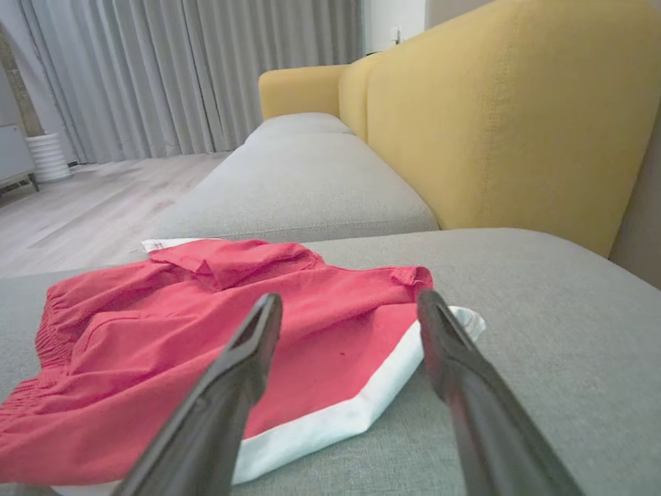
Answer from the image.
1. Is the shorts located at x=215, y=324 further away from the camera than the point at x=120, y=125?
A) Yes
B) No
B)
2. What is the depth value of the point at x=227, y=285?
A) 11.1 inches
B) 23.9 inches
A)
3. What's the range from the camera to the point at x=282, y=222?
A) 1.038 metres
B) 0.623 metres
B)
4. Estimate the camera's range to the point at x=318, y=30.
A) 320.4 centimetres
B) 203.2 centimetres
A)
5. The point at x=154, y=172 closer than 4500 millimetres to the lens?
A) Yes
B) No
A)
